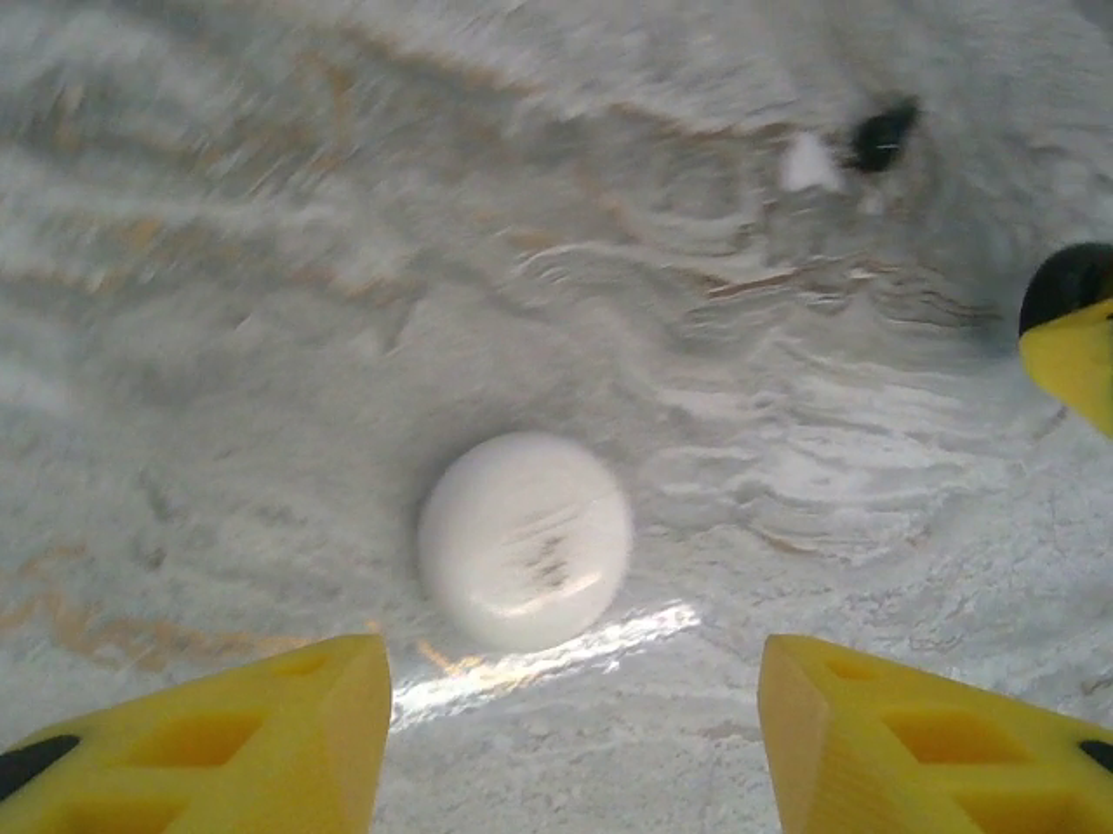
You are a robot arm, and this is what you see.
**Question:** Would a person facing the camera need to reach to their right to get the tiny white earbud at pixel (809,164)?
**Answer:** no

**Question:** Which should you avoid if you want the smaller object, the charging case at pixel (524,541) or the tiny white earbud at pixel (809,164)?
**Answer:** the charging case

